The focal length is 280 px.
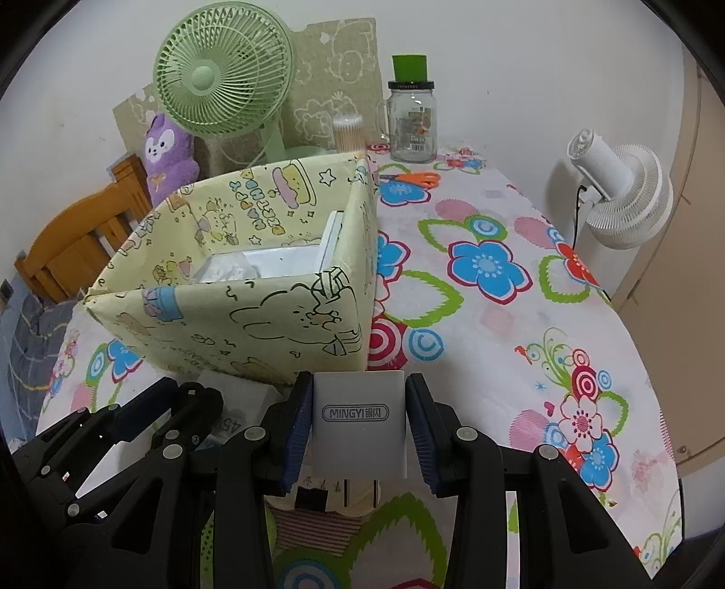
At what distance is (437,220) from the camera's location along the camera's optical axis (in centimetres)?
28.6

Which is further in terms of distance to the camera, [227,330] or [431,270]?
[431,270]

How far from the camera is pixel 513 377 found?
0.165m

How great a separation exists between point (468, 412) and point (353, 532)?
10.0cm

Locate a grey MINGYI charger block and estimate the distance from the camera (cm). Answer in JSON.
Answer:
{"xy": [358, 422], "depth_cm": 10.2}

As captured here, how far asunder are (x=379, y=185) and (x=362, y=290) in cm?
27.4

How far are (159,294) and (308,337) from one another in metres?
0.079

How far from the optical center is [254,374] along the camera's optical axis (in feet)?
0.538

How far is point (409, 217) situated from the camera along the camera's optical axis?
0.295 metres

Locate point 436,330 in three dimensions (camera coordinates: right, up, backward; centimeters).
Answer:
(5.5, -1.5, -19.7)

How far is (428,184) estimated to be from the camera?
34.9 centimetres

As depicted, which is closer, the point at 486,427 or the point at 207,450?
the point at 207,450

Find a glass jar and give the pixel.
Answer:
(413, 123)

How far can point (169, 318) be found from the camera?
12.1 centimetres

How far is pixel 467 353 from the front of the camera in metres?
0.182

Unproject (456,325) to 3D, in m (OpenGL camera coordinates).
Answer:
(0.071, -0.011, -0.198)

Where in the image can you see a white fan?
(621, 195)

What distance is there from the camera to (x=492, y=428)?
14.6cm

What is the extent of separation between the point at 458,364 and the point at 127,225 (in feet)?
2.707

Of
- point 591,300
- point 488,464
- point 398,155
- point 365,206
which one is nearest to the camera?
point 488,464
